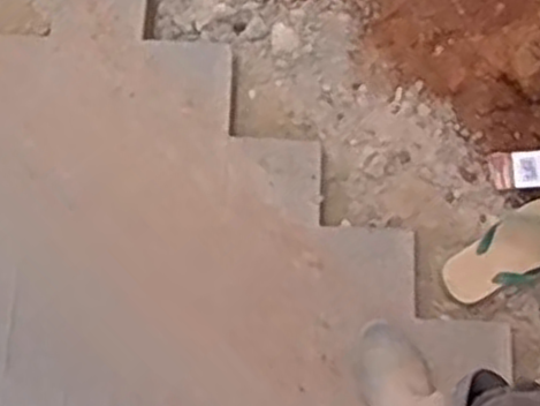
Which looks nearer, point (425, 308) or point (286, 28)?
point (425, 308)

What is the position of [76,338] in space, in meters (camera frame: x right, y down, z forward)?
(-0.290, 0.203, 1.398)

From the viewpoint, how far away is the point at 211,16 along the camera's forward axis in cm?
160.8

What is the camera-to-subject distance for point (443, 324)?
1422 mm

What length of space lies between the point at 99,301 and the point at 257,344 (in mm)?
250

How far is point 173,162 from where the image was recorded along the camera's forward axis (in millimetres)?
1479

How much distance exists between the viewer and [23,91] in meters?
1.512

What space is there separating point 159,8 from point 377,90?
16.34 inches

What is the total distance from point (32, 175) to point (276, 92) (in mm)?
425

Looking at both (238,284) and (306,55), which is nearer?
(238,284)

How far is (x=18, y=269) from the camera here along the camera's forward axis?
1443 mm

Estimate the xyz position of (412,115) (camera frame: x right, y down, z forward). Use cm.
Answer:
(25.2, -15.3, 156.6)

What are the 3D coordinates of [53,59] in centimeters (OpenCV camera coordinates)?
(-36.4, -24.3, 154.8)

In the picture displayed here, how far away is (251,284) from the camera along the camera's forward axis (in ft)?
4.652

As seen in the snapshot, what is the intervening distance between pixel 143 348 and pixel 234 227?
0.762 feet

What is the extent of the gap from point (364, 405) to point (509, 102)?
1.839 ft

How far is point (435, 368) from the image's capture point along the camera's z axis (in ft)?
4.481

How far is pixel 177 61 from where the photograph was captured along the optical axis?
1.557 metres

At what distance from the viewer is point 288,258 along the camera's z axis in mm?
1445

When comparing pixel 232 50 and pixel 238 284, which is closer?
pixel 238 284

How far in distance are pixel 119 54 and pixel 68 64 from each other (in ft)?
0.279
